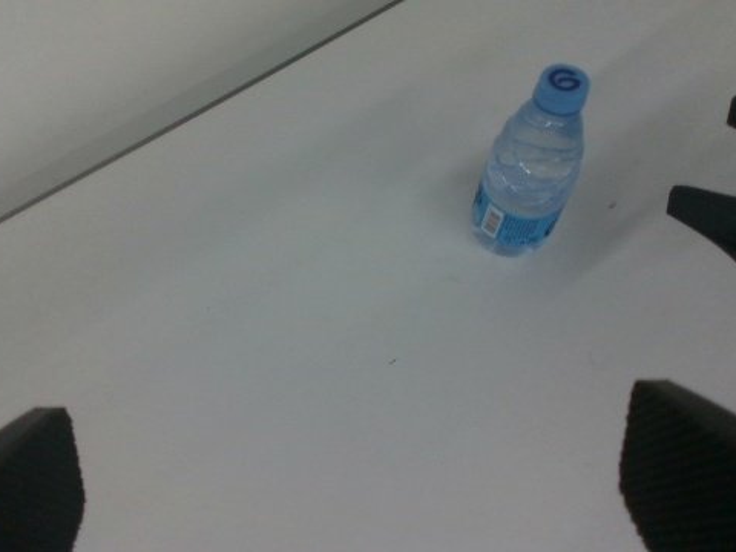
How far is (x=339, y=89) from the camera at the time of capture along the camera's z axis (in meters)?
0.65

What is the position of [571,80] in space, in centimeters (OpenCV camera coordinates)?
(12.4, -12.0, 43.6)

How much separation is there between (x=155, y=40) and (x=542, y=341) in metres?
0.42

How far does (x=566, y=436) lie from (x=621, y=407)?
4.6 cm

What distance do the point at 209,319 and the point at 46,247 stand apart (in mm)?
157

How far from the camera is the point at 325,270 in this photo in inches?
21.82

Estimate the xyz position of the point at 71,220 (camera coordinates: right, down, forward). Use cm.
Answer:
(-25.1, -4.7, 57.7)

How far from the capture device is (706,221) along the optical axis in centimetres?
43.5

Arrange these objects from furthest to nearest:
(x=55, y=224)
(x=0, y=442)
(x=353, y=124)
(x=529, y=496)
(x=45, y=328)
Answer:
1. (x=353, y=124)
2. (x=55, y=224)
3. (x=45, y=328)
4. (x=529, y=496)
5. (x=0, y=442)

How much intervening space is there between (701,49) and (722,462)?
0.67 metres

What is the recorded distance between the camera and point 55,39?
0.55m

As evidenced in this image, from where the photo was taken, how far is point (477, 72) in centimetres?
65.6

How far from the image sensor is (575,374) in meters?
0.51

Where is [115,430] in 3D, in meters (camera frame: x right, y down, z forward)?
(-0.179, 0.109, 0.484)

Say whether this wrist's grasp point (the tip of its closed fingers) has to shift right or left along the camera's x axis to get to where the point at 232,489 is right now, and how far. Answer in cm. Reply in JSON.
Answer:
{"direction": "left", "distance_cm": 8.9}

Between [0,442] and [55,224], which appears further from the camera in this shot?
[55,224]

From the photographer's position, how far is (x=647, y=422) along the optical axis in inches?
4.44

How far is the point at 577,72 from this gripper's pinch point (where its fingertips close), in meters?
0.38

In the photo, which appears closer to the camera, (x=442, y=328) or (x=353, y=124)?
(x=442, y=328)

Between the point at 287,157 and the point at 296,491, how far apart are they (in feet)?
0.95

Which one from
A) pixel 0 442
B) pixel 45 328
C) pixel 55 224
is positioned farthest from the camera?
pixel 55 224

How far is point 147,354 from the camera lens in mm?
513

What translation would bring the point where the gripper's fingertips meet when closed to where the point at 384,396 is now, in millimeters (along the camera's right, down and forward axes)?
(14, 58, 382)

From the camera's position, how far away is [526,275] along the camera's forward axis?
553mm

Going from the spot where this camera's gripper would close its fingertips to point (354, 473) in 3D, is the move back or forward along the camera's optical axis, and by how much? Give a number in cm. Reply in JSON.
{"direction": "forward", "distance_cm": 35.5}

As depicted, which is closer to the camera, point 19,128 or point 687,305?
point 687,305

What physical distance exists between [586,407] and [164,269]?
336 mm
